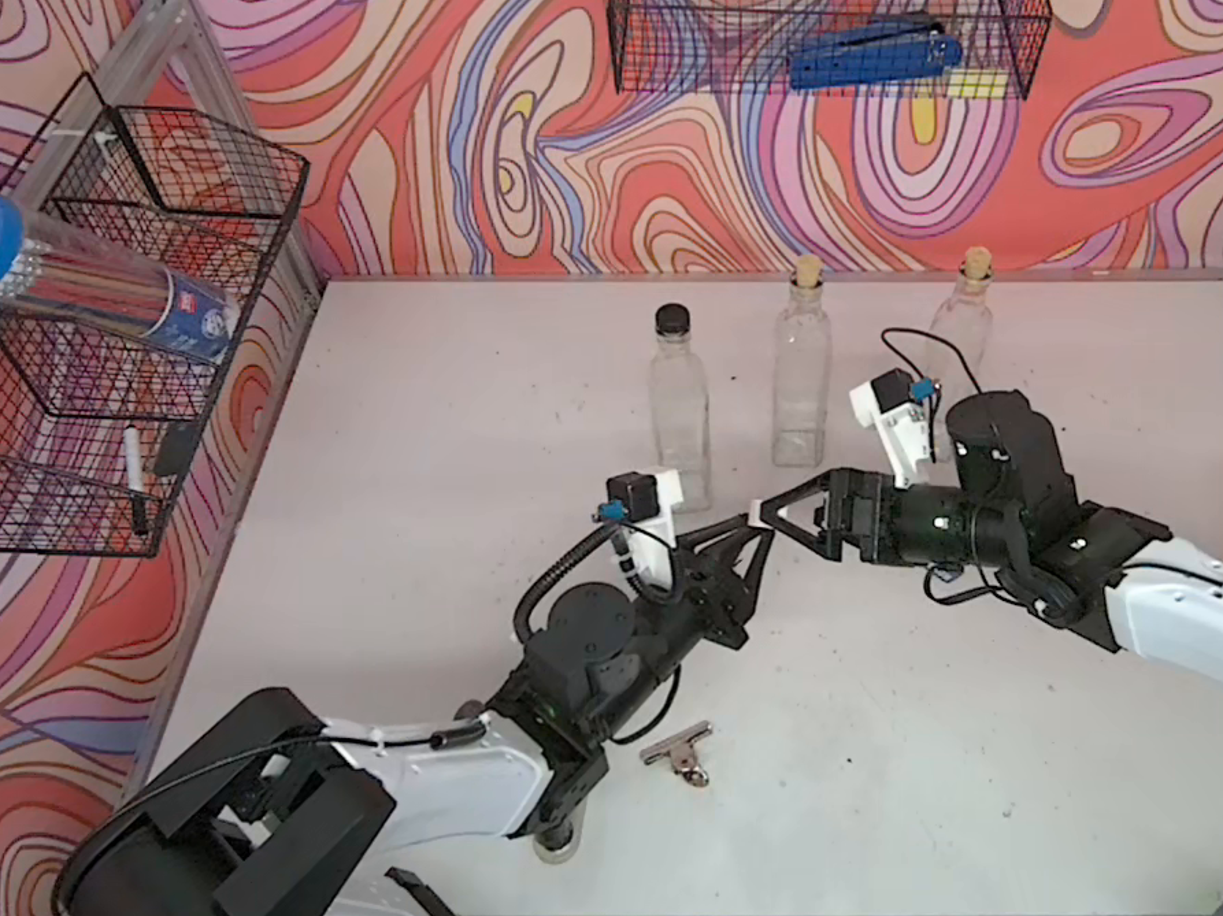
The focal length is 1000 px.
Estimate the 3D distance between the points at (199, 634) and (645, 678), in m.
0.493
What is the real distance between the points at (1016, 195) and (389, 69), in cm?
71.0
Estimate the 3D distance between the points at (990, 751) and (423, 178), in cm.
85.6
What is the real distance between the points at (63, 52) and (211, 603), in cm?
50.3
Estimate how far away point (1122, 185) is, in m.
1.157
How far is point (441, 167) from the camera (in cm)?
114.2
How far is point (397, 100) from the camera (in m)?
1.071
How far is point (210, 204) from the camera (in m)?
1.023
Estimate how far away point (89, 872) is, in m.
0.445
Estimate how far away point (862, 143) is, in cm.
113.7
